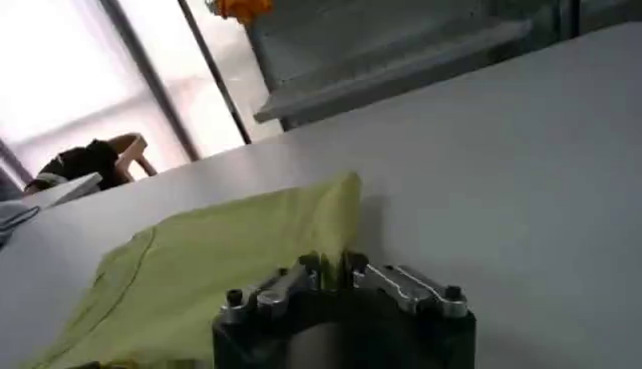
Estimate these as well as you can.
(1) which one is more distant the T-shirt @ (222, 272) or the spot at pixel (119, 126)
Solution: The spot at pixel (119, 126) sits farther back.
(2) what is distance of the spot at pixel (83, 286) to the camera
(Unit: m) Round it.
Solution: Around 0.37 m.
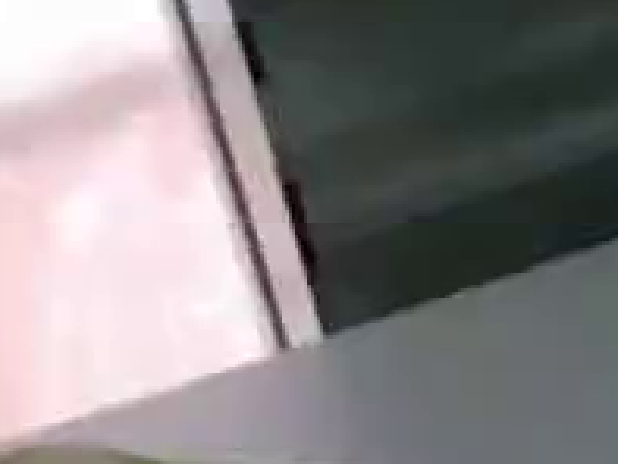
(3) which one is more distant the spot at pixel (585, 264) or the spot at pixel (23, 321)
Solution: The spot at pixel (23, 321) sits farther back.
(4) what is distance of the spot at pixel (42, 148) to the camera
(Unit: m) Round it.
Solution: Around 1.69 m.
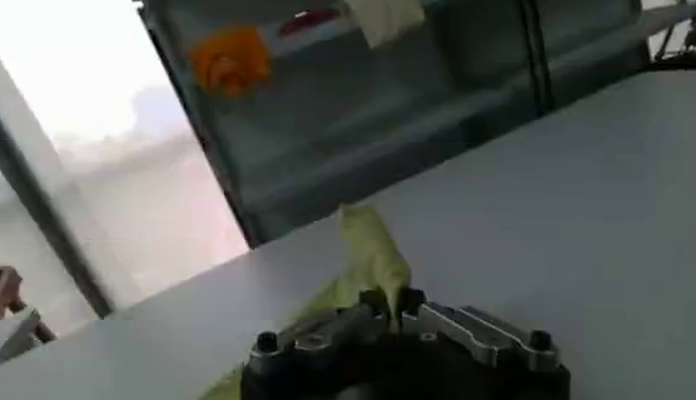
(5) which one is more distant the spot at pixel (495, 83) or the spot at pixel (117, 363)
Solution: The spot at pixel (495, 83) sits farther back.
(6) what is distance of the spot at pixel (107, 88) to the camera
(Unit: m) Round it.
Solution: Around 1.51 m.
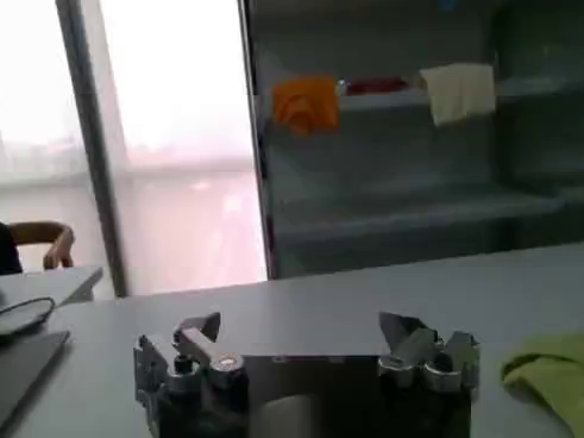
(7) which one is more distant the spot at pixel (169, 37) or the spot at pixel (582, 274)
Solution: The spot at pixel (169, 37) sits farther back.
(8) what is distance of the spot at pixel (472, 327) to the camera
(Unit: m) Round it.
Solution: Around 0.44 m.
